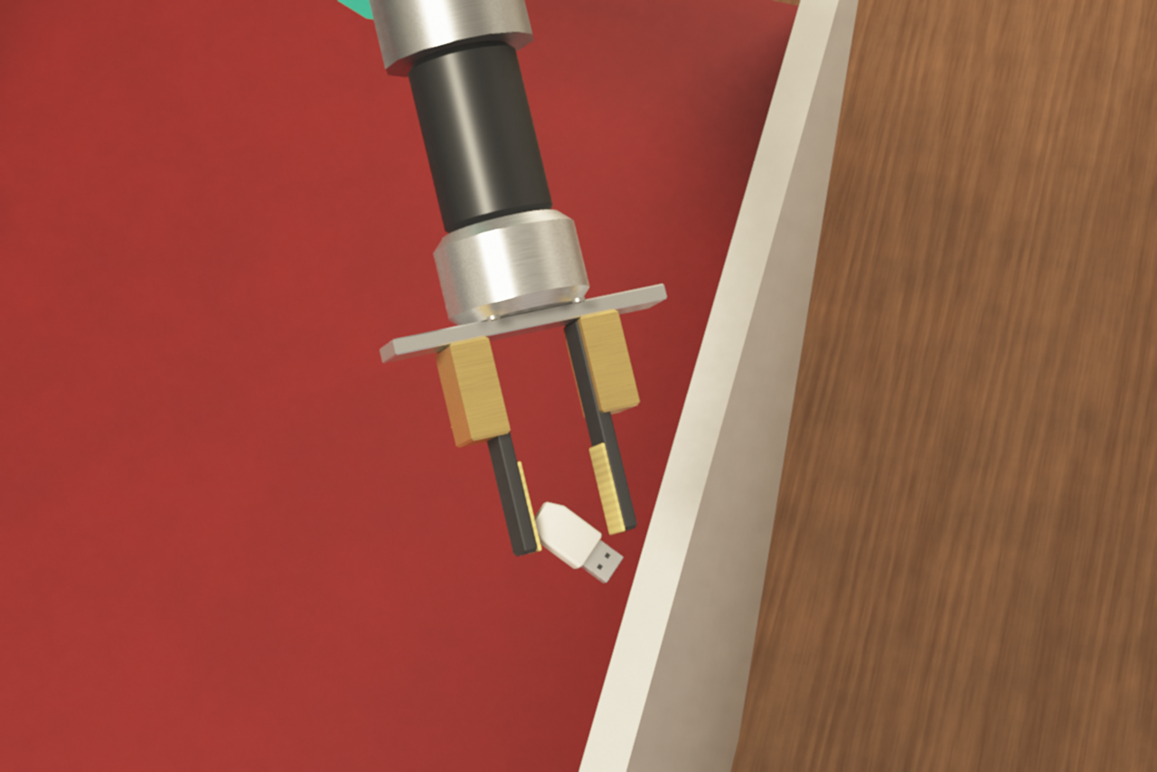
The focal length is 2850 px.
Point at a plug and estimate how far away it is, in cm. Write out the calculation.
Location: (575, 541)
Opposite edges: (537, 513), (614, 570)
Size in pixels = √((614 − 537)² + (570 − 513)²) = 96 px
True size ≈ 3.7 cm
Distance = focal length × true size ÷ size in pixels = 2850 × 3.7 ÷ 96 = 109.8 cm
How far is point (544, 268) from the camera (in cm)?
106.6
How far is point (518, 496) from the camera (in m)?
1.071
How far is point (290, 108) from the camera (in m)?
1.688
